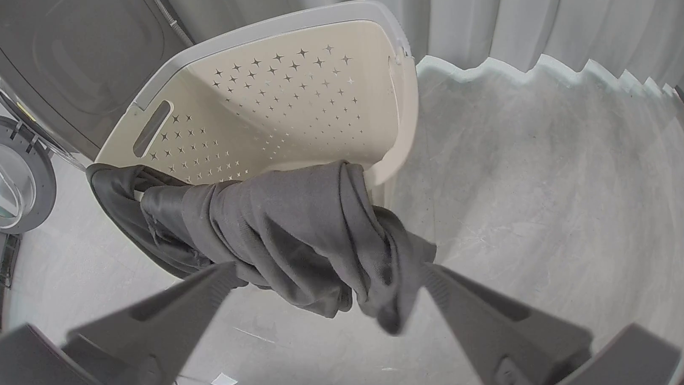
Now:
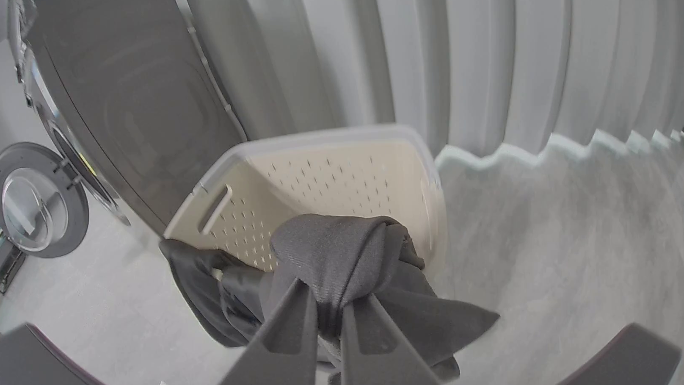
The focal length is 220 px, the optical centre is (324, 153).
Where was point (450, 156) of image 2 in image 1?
[430, 66]
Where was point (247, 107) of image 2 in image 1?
[199, 23]
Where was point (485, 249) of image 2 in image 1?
[467, 164]
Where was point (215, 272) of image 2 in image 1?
[137, 195]
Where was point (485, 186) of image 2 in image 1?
[468, 98]
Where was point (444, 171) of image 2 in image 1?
[423, 80]
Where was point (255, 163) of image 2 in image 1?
[198, 71]
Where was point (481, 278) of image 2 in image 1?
[463, 194]
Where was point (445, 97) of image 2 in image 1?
out of view
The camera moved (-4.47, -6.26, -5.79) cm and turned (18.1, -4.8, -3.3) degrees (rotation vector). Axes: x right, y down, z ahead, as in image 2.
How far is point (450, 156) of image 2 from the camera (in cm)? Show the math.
Same point in image 1: (430, 66)
Lens distortion: too large to triangulate
Estimated depth ≈ 74.3 cm
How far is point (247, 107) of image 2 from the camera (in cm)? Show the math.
Same point in image 1: (199, 23)
Lens distortion: too large to triangulate
Estimated depth ≈ 77.8 cm
